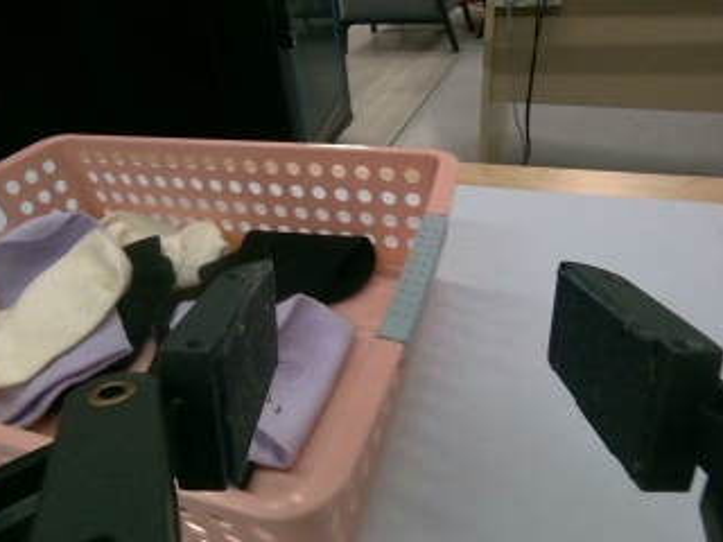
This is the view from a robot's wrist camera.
Input: From the camera's viewpoint, is the lavender sock at pixel (x=310, y=348) closer in than the basket at pixel (x=238, y=154)?
Output: yes
Input: Is the point at (x=46, y=360) more remote from the camera than the point at (x=620, y=199)?
Output: no
Input: nearer the camera? the point at (x=355, y=118) or the point at (x=676, y=82)
Output: point at (x=676, y=82)
Input: For this image, determine the depth of the point at (x=412, y=127). Answer in cm. Round it. Number only.
Output: 215
